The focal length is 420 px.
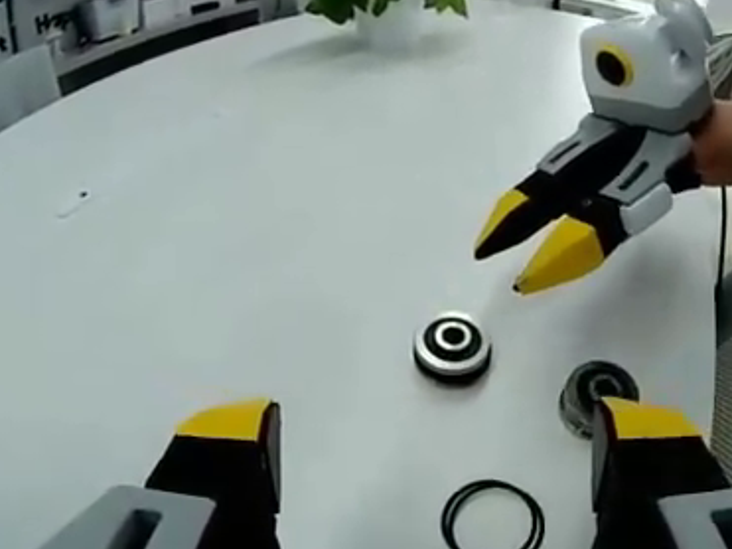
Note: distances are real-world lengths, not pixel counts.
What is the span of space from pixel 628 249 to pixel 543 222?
0.116 m

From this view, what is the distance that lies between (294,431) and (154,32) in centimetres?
229.3

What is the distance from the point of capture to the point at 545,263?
192 mm

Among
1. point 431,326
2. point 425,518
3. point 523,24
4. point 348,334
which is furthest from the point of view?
point 523,24

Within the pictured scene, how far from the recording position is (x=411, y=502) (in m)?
0.177

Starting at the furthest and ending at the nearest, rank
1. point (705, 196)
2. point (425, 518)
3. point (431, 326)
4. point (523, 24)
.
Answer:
point (523, 24) > point (705, 196) > point (431, 326) > point (425, 518)

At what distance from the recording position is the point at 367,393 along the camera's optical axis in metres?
0.224

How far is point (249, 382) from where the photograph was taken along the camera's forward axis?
23.2 cm

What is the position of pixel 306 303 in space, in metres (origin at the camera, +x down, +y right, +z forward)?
(0.019, -0.039, 0.275)

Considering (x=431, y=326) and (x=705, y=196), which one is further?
(x=705, y=196)

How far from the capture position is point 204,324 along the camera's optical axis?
0.870 ft

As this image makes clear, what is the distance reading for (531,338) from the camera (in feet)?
0.784

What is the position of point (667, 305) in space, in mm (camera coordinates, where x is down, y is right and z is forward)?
(29, 212, 243)

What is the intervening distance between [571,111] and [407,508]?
0.540 metres

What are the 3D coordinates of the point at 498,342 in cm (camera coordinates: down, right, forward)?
(4.2, 7.7, 24.0)

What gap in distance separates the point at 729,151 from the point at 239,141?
48.0 centimetres

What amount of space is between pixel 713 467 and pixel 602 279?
0.770ft

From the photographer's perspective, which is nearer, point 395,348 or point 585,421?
point 585,421

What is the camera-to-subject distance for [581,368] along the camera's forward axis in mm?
200

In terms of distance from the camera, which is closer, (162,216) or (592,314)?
(592,314)

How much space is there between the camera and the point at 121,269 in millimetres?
308

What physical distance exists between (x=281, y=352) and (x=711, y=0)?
5620mm

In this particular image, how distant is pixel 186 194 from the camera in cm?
38.5
